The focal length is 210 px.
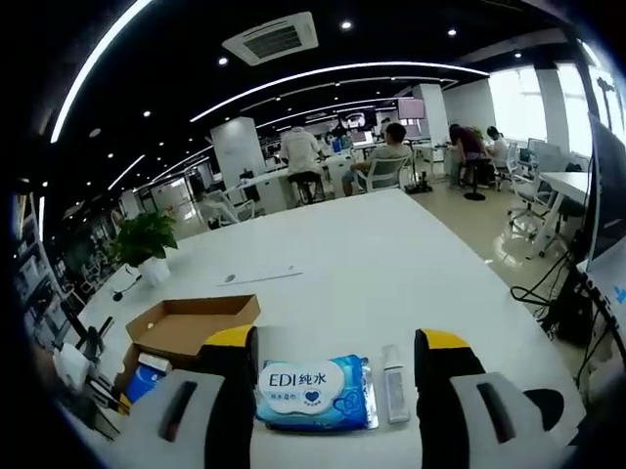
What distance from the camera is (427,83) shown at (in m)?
3.777

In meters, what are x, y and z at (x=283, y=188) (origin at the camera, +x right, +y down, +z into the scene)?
(-0.723, -0.805, 3.136)

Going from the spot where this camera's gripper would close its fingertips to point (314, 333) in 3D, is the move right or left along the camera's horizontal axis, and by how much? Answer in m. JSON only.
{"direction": "left", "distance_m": 0.038}

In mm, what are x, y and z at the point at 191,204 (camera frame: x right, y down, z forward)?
(-3749, -938, 4666)

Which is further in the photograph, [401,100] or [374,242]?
[401,100]

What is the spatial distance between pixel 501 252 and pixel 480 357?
6.102ft

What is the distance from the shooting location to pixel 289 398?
0.189 m

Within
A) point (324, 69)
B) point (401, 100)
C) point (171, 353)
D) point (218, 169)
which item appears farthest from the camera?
point (218, 169)

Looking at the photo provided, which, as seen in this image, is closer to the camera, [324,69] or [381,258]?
[381,258]

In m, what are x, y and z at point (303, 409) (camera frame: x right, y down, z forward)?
(-0.029, 0.195, 0.175)

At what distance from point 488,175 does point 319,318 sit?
386.8 centimetres

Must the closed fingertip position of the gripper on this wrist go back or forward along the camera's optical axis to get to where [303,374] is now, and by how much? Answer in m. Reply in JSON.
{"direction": "forward", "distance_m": 0.088}

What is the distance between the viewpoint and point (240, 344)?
7.9 centimetres

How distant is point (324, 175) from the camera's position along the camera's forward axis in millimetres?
3026

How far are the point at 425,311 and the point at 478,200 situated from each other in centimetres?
308.2

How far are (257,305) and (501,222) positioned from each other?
269.3cm

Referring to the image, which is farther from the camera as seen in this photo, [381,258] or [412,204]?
[412,204]

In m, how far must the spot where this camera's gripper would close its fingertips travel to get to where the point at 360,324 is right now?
0.250

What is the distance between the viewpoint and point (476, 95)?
9.067 feet

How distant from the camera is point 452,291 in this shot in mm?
356

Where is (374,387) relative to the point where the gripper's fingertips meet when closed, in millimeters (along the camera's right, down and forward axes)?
(53, 159, 109)

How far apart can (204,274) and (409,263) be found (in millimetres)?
681

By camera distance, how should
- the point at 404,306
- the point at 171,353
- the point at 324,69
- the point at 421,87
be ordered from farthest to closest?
1. the point at 421,87
2. the point at 324,69
3. the point at 404,306
4. the point at 171,353

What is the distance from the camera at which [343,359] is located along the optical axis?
0.774ft

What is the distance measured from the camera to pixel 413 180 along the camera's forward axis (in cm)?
326.9

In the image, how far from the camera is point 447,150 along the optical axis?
2.976 meters

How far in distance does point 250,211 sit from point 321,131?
139.53 inches
